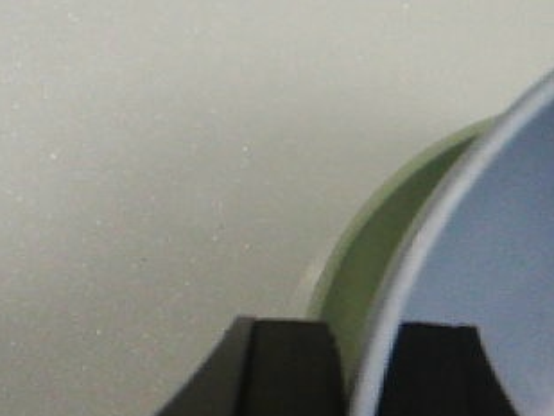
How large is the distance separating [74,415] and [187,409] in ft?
0.509

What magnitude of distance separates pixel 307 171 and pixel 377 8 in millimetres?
53

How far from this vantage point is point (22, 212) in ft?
0.804

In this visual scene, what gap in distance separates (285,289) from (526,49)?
0.329ft

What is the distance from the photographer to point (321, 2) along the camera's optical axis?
0.255 metres

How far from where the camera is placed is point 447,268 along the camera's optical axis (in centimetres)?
13.7

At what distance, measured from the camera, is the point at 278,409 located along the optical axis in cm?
9.7

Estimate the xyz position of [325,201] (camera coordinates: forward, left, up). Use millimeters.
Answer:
(246, -14, 2)

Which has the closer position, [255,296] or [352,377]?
[352,377]

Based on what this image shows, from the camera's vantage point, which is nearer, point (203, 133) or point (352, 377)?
point (352, 377)

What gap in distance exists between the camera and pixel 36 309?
0.242m

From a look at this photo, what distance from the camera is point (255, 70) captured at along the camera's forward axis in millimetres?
252

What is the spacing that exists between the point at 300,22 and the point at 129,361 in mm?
106

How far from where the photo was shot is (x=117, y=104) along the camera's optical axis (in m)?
0.250

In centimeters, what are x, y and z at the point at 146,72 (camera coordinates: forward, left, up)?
(25.1, 3.7, 3.8)

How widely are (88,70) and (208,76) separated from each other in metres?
0.033

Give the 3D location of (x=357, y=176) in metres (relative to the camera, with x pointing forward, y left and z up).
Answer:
(0.247, -0.023, 0.009)

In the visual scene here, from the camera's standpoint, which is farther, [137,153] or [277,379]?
[137,153]

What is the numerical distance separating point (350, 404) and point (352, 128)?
15.5cm

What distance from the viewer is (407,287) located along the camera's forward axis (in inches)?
4.67

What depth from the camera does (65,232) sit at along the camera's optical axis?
24.5 cm
